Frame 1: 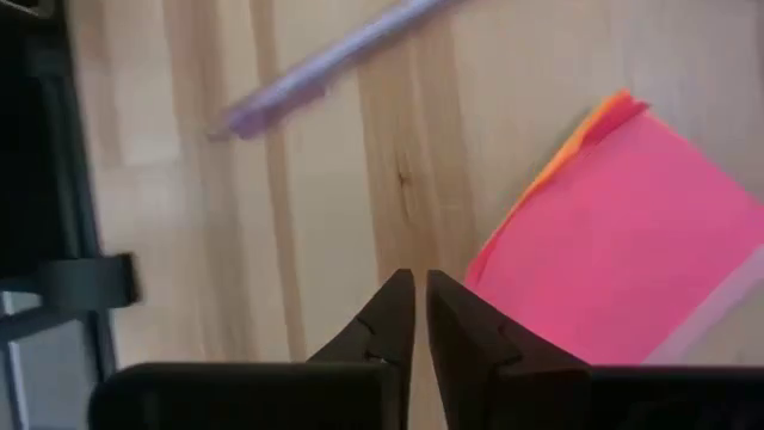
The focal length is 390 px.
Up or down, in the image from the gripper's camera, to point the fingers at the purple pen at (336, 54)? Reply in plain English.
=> In the camera picture, the jaws need to travel toward the purple pen at (336, 54) by going up.
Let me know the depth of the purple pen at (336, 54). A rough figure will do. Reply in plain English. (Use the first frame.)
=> Along the camera's viewing axis, the purple pen at (336, 54) is 153 millimetres out.
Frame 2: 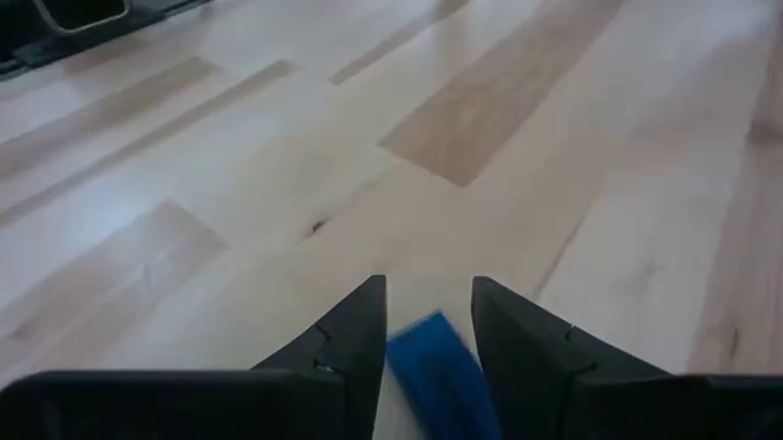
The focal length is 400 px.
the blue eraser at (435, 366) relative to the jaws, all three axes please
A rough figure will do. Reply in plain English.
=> The end effector reaches the blue eraser at (435, 366) with its fingertips after moving 1 millimetre right, 20 millimetres down and 7 millimetres back.
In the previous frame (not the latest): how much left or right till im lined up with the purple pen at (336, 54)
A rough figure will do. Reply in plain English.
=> I need to move sideways to line up with the purple pen at (336, 54), and the move is 29 millimetres left.
